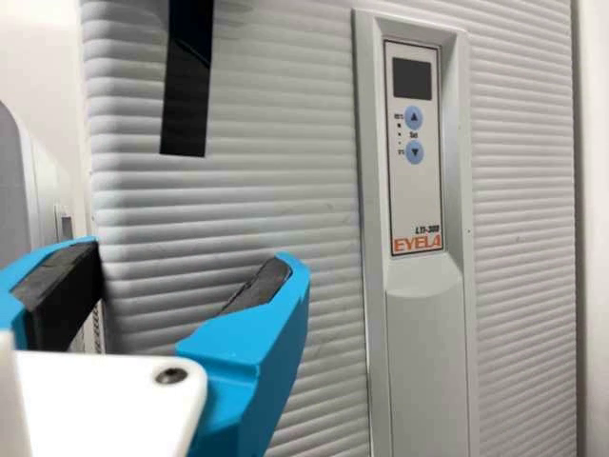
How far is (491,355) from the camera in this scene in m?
0.203

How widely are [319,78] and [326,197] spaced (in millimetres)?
42

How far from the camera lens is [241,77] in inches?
5.47

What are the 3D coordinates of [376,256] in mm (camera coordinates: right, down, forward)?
(29, 11, 170)

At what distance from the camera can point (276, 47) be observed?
14.4 cm

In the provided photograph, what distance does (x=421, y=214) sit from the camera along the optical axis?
0.592 feet

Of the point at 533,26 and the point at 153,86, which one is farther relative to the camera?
the point at 533,26

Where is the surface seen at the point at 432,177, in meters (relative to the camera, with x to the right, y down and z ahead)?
(0.054, -0.021, 0.182)

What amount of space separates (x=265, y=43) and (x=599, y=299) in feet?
0.686

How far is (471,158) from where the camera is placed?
0.186 m

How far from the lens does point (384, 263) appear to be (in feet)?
0.566

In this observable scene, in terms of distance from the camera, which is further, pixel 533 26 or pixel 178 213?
pixel 533 26

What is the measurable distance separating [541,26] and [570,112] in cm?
4.4

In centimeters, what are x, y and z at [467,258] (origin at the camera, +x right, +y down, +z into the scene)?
(7.1, 1.3, 18.7)

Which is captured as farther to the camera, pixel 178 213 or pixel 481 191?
pixel 481 191

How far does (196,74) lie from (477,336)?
16.1 centimetres

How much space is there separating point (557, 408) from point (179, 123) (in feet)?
0.768

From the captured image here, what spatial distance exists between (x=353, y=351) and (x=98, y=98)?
0.124 meters

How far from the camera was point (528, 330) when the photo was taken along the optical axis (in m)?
0.214

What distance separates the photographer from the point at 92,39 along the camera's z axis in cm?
12.2

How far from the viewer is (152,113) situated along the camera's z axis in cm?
12.8
